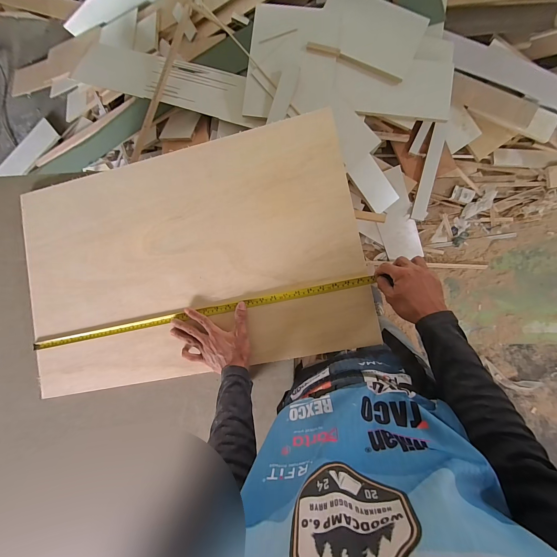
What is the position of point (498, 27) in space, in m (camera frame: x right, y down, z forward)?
(0.909, -1.036, 1.090)

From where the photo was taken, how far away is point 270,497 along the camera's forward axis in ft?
0.984

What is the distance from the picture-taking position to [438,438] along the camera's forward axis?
32.2 centimetres

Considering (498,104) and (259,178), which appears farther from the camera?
(498,104)

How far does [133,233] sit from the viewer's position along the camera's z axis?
0.597 metres

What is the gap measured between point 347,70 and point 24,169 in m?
1.706

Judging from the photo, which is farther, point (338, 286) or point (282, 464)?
point (338, 286)

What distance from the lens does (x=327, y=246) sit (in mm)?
538

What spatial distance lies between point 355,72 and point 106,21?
1.258 m

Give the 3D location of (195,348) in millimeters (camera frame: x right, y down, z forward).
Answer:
(-177, 150, 563)

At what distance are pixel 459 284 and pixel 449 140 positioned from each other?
62.8 centimetres

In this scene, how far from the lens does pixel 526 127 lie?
1.038 meters

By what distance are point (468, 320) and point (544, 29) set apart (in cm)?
123.6

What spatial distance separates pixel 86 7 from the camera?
1229 mm

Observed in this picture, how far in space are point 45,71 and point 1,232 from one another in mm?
1426

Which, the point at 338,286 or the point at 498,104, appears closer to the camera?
the point at 338,286

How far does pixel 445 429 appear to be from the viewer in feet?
1.058

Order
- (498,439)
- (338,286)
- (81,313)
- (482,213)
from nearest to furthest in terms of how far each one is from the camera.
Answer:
(498,439) → (338,286) → (81,313) → (482,213)

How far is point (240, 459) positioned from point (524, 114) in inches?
59.66

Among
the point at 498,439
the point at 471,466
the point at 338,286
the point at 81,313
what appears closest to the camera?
the point at 471,466

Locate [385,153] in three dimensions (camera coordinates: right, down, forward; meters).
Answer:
(0.464, -0.544, 1.146)

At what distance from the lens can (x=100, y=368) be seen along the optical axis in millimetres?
597

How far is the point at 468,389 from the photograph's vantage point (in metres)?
0.355
